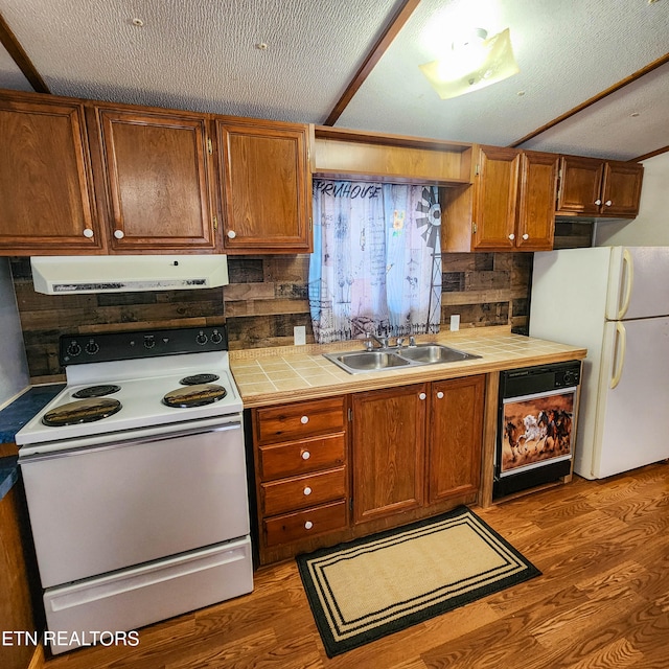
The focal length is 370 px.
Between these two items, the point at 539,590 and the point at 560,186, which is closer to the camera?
the point at 539,590

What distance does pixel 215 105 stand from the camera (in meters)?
1.84

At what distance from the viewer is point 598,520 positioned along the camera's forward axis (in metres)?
2.23

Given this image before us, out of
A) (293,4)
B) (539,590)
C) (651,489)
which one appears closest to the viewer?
(293,4)

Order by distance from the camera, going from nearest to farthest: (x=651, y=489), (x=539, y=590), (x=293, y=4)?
(x=293, y=4) → (x=539, y=590) → (x=651, y=489)

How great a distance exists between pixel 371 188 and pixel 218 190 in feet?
3.30

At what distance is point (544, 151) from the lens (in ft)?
8.70

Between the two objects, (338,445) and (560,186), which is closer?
(338,445)

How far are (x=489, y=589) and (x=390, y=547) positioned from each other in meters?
0.52

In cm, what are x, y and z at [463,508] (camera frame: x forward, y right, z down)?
(237, 82, 111)

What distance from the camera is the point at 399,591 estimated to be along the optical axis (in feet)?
5.82

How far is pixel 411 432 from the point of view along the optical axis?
2094 mm

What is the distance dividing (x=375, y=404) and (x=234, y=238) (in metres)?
1.12

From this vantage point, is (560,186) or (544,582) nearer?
(544,582)

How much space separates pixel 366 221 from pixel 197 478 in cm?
175

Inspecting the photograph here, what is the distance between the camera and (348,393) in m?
1.92

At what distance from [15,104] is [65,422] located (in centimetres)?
127

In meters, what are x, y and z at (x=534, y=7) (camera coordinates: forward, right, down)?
(1.45, 0.78, -1.27)

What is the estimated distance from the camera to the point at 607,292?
2395mm

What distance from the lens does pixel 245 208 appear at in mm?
1852

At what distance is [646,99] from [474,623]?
2900mm

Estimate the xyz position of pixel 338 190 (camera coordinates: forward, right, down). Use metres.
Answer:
(2.30, 0.02, -0.89)

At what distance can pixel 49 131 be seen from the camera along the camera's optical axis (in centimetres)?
153
